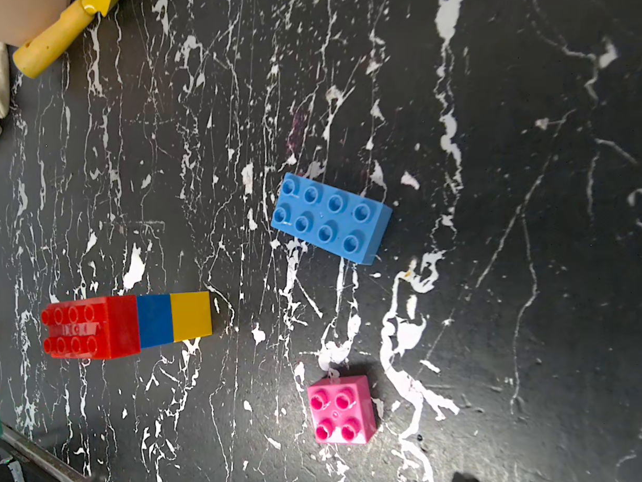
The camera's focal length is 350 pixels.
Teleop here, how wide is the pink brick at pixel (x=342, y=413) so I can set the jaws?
3.5 cm
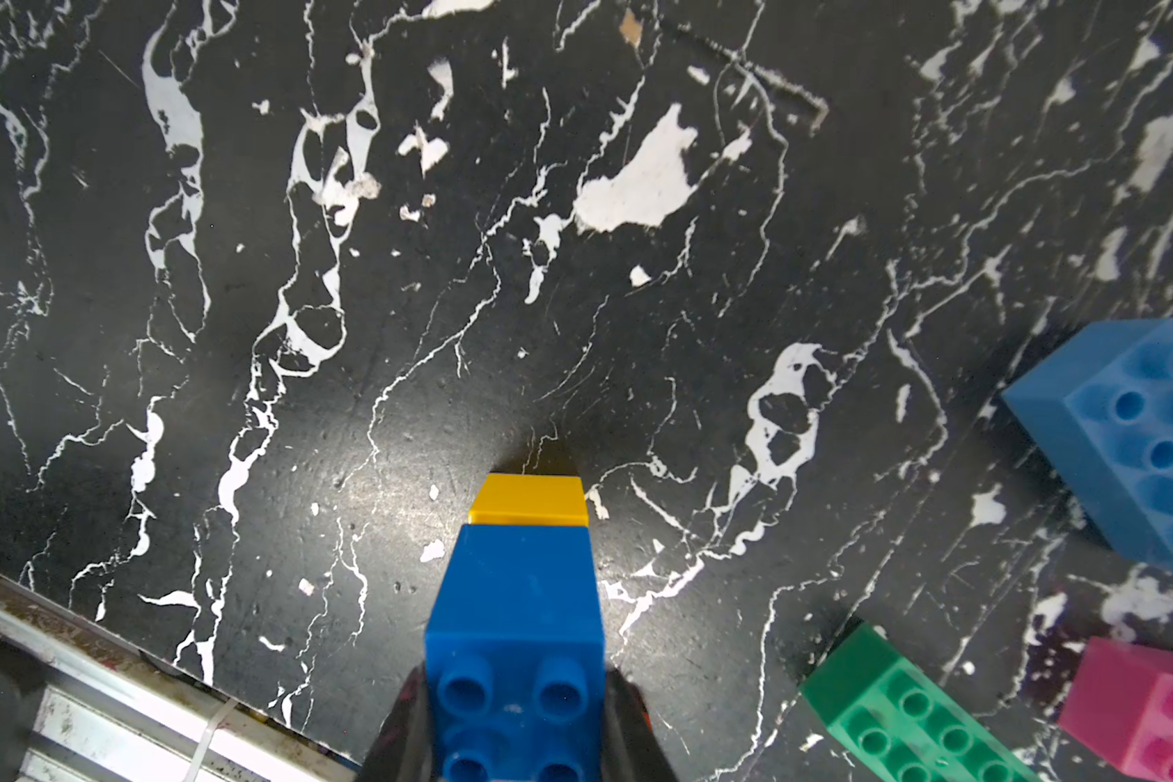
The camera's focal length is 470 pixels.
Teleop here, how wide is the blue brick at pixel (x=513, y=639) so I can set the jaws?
3.1 cm
